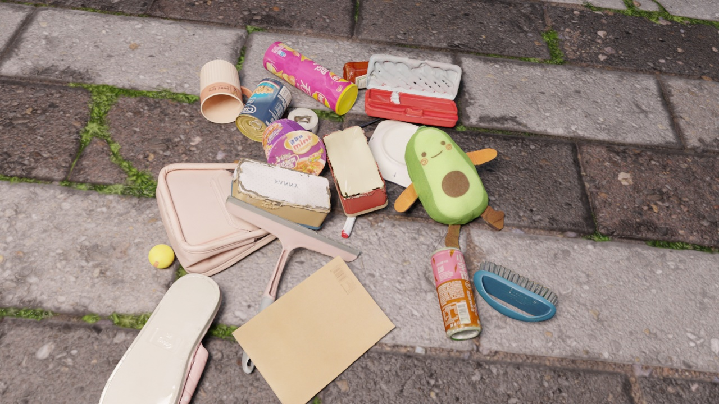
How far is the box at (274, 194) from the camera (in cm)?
89.7
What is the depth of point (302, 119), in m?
1.04
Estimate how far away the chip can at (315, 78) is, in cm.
110.7
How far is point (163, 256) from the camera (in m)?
0.84
